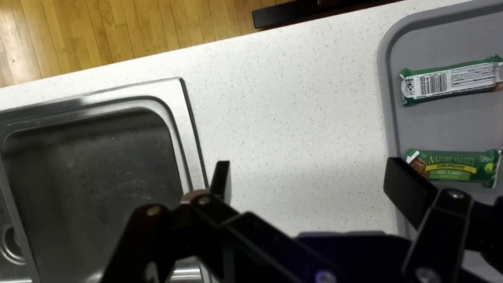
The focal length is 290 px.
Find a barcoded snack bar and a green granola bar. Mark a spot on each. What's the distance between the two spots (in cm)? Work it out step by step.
Barcoded snack bar: pixel (474, 77), depth ≈ 37.8 cm
Green granola bar: pixel (451, 166), depth ≈ 40.5 cm
Offset across the image ≈ 12.1 cm
Depth offset = 40.5 - 37.8 = 2.7 cm
Distance = √(offset across the image² + depth offset²) = √(12.1² + 2.7²) = 12.4 cm
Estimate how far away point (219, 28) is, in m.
1.333
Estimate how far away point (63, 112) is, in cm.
52.4
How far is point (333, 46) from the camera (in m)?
0.425
